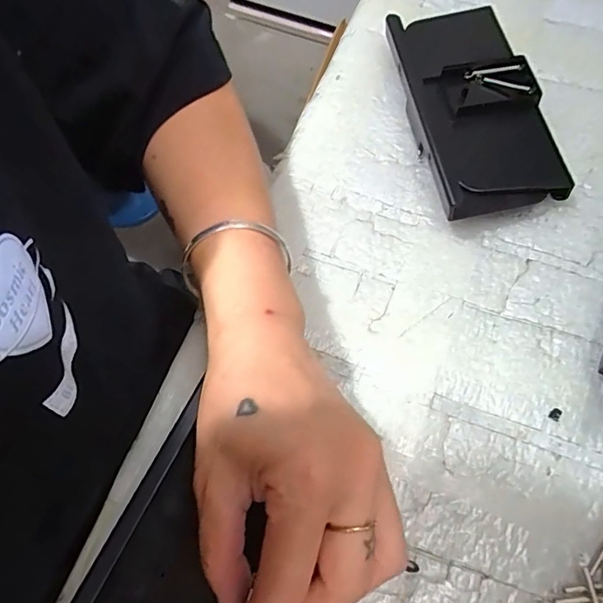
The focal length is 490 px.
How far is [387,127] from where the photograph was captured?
348 mm

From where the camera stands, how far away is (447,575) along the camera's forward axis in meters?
0.234

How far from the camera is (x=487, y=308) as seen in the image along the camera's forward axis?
11.52 inches

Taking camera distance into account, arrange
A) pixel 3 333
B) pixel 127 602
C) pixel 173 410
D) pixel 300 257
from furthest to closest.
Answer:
pixel 300 257 → pixel 173 410 → pixel 127 602 → pixel 3 333

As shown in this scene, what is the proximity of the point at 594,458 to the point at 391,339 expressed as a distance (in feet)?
0.404

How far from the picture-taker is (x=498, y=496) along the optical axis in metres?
0.247

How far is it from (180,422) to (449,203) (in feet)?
0.642

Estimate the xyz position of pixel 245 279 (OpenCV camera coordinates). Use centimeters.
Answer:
(-2.7, -1.0, 22.9)

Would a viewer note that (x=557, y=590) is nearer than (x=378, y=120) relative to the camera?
Yes

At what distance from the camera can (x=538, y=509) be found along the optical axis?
0.801ft

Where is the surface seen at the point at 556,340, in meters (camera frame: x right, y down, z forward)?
(0.148, 0.023, 0.281)

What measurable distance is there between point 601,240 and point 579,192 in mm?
36

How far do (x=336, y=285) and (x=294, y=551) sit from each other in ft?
0.545

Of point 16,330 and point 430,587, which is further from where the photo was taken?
point 430,587

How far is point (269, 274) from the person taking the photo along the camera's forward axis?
23.6cm

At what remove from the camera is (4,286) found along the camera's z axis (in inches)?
6.69

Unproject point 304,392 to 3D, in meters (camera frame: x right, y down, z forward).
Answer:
(0.001, 0.036, 0.192)

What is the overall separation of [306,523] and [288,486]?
0.045ft

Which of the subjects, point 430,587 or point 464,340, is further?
point 464,340

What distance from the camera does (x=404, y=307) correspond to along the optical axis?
0.954 feet

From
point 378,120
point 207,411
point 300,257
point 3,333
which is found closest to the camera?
point 3,333

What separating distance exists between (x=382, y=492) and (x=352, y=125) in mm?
255

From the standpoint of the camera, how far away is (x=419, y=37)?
1.269 ft
